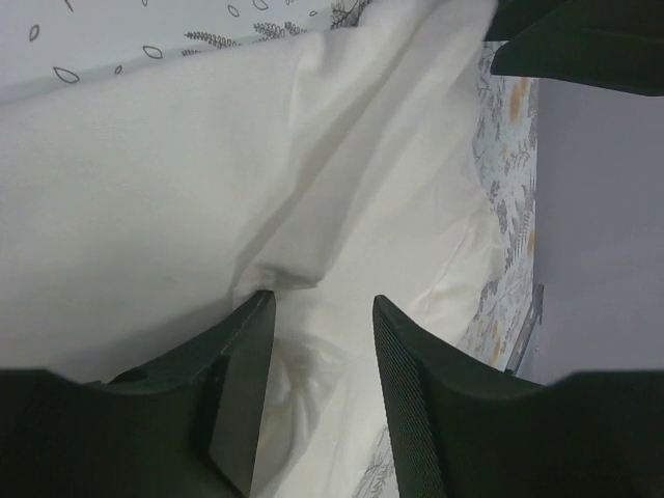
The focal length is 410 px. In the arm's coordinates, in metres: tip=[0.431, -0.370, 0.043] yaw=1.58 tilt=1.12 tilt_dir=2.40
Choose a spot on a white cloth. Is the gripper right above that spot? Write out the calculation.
White cloth: pixel (298, 166)
Where the gripper would land: (289, 295)
Offset right in the picture ≈ 0.004 m
Offset up in the picture ≈ 0.049 m
Picture right, in the arm's axes = (cos(yaw), sin(yaw)) = (cos(1.58), sin(1.58)) = (-0.009, 1.000)
Picture up, in the arm's axes = (-sin(yaw), cos(yaw)) = (-1.000, -0.009)
Move = offset right · picture right + offset up · picture up = 0.004 · (-0.009, 1.000) + 0.049 · (-1.000, -0.009) = (-0.049, 0.004) m
Target = tip + move = (0.431, -0.370) + (-0.049, 0.004) = (0.382, -0.366) m
Length of the move = √((-0.049)² + 0.004²) = 0.049 m
Lined up (within 0.02 m)? 0.049 ≥ 0.02, so no
